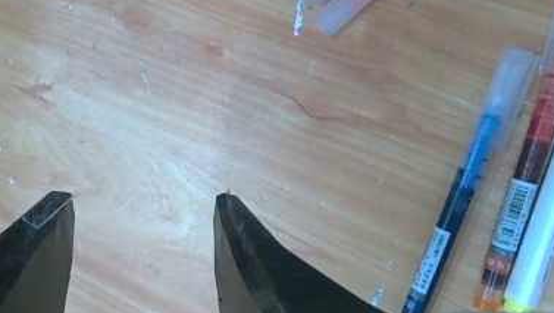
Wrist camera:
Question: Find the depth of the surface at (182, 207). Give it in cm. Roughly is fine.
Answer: 33 centimeters.

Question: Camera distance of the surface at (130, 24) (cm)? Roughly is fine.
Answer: 34 centimeters.

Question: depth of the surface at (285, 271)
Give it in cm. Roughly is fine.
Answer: 10 centimeters.

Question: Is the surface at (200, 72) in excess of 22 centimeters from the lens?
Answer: Yes.

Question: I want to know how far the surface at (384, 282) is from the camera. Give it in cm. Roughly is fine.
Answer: 31 centimeters.

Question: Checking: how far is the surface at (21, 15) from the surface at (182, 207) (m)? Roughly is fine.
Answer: 0.15 meters.

